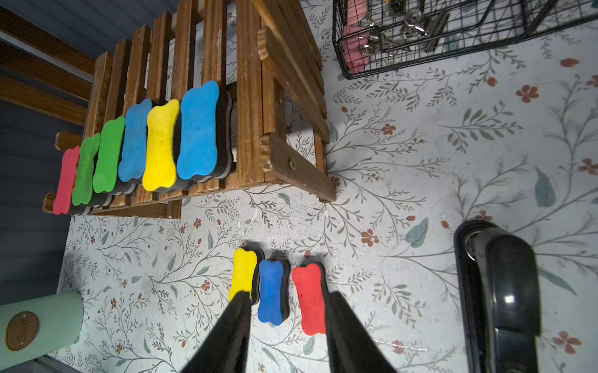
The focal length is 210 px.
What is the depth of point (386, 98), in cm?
27.5
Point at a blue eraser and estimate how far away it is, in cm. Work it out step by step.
Location: (131, 167)
Endpoints: (130, 181), (140, 103)
Apparent size = √((140 − 130)² + (181 − 103)²) = 79 px
True size ≈ 6.9 cm
Depth = focal length × true size ÷ apparent size = 210 × 6.9 ÷ 79 = 18.3 cm
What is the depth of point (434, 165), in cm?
23.9
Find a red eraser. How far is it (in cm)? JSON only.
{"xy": [308, 276], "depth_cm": 25.4}
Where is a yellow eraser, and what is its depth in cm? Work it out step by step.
Location: (160, 167)
Endpoints: (159, 187), (162, 105)
Apparent size = √((162 − 159)² + (187 − 105)²) = 82 px
True size ≈ 6.7 cm
Depth = focal length × true size ÷ apparent size = 210 × 6.7 ÷ 82 = 17.2 cm
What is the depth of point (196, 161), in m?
0.155
